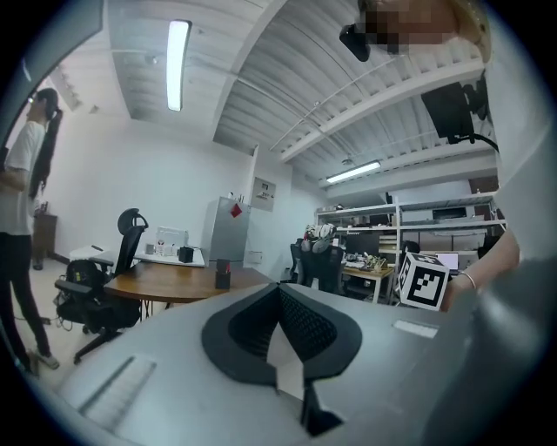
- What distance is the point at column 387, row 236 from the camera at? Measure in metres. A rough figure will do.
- That's 2.05m.
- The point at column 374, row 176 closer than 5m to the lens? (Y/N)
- Y
